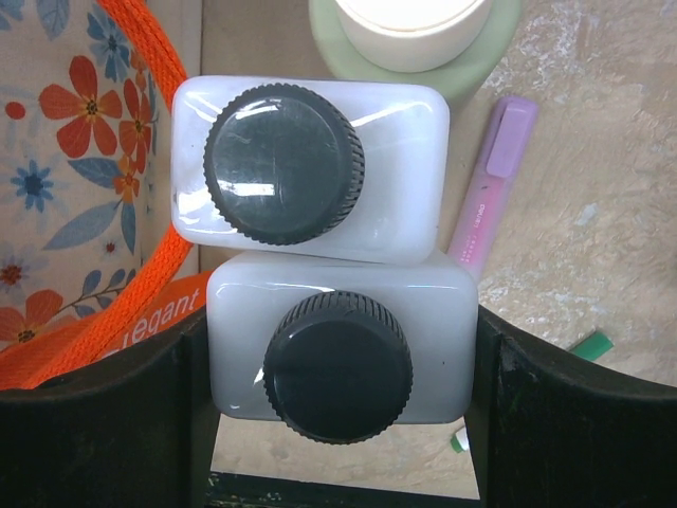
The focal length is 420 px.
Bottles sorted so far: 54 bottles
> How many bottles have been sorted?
54 bottles have been sorted so far.
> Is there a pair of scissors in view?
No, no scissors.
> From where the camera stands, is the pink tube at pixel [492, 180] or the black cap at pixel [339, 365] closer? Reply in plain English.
Between the pink tube at pixel [492, 180] and the black cap at pixel [339, 365], the one more in the foreground is the black cap.
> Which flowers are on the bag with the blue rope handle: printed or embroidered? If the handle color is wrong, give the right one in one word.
Orange
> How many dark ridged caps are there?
There are two dark ridged caps.
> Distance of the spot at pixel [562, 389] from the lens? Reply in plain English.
From the viewpoint of this photo, the spot at pixel [562, 389] is 7.2 cm away.
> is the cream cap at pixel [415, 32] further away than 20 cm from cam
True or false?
False.
